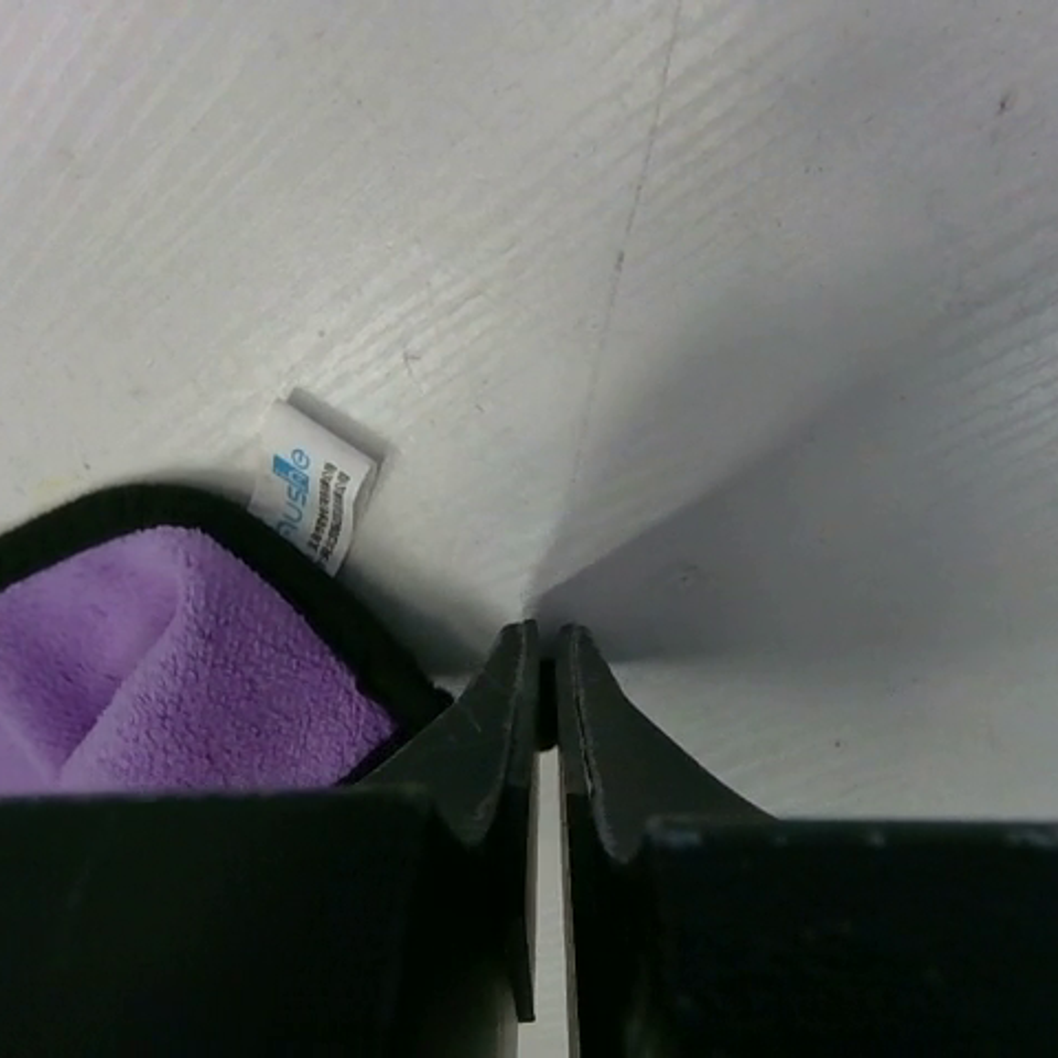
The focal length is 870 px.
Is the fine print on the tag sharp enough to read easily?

No, it's too blurry

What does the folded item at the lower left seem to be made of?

It seems to be made of soft, fuzzy fabric, like microfibre or terry cloth.

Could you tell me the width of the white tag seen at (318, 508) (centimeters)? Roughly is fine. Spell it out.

Two centimetres.

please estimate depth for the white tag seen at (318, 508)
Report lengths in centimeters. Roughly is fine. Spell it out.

Fifteen centimetres.

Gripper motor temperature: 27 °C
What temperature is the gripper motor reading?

27 °C

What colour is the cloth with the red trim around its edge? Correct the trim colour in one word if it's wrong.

Black

